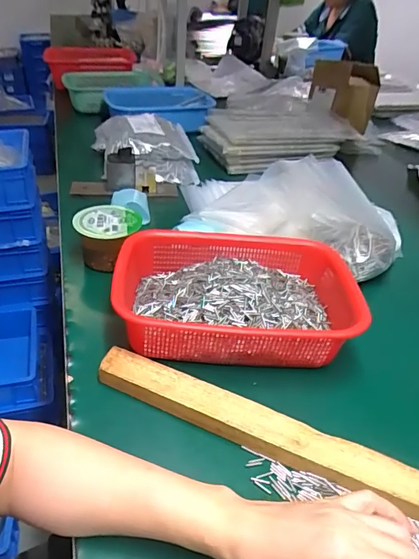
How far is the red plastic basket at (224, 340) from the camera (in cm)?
54.0
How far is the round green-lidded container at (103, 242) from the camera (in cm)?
64.3
